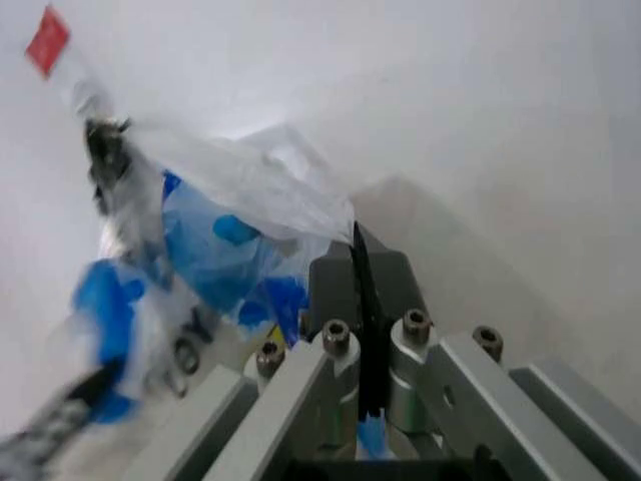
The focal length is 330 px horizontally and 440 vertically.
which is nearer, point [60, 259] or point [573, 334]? Point [573, 334], by the look of it.
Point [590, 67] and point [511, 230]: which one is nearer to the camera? Closer: point [590, 67]
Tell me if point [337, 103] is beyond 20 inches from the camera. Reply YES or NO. NO
